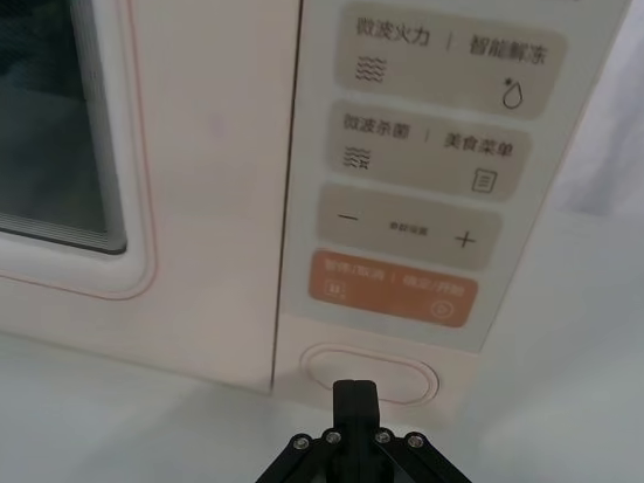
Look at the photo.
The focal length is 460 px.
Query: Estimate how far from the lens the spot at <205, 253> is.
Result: around 7in
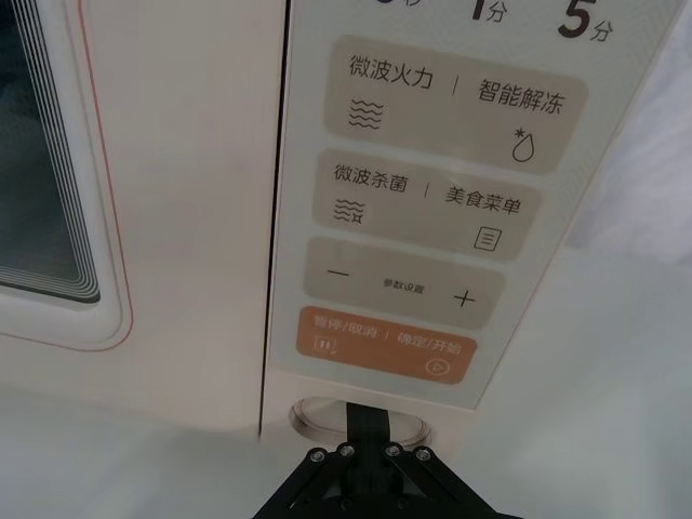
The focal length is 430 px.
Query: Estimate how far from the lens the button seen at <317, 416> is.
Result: around 7in
